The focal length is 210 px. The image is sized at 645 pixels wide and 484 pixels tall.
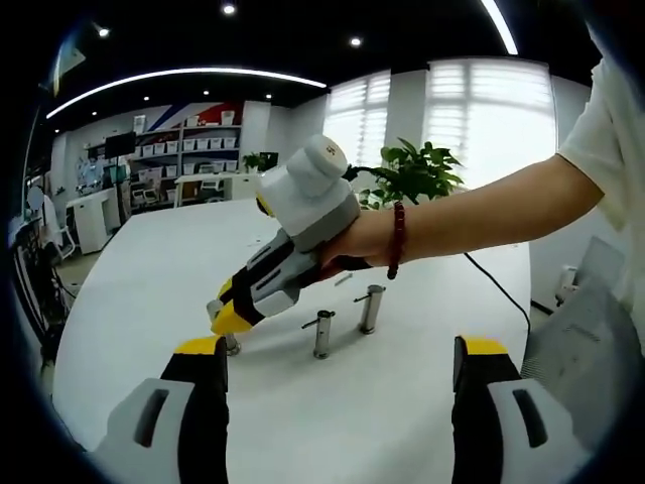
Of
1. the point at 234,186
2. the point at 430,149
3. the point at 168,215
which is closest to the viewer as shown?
the point at 168,215

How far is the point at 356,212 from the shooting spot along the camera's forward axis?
173 millimetres

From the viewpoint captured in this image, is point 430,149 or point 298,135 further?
point 298,135

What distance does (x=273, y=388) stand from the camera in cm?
17.0

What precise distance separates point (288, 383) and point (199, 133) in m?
5.451

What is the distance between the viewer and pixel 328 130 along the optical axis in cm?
400.6

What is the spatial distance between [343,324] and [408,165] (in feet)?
2.441

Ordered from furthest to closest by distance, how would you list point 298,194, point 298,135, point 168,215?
point 298,135 > point 168,215 > point 298,194

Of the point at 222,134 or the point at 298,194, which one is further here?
the point at 222,134

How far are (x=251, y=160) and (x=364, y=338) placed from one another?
3.487m

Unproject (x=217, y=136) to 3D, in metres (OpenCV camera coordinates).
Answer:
(-2.827, -2.589, 3.981)

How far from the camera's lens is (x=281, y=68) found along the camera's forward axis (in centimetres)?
306.6

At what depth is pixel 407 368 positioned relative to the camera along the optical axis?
20.7cm

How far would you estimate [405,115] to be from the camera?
2.504 metres

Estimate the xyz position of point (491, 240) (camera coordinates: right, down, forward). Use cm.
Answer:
(14.0, -0.5, 15.5)

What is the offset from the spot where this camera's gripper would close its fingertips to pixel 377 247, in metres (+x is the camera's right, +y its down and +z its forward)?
(0.031, -0.057, 0.060)

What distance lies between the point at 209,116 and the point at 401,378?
5774 mm

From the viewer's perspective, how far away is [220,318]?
0.167m

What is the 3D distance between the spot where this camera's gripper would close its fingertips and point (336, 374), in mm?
112

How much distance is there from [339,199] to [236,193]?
2.956 metres

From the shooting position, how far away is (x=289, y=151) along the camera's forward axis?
17.472 ft

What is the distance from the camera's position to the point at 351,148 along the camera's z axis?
356.1cm

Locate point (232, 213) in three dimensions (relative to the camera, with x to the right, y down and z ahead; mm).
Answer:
(-400, -125, 743)

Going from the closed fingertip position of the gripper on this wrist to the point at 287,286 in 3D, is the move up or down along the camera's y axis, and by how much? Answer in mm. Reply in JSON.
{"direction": "up", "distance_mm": 26}

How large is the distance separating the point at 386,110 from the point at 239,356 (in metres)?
3.497

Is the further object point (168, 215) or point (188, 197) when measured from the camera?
point (188, 197)

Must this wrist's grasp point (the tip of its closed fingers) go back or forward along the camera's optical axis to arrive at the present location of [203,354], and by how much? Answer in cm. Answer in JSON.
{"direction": "back", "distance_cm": 4.1}
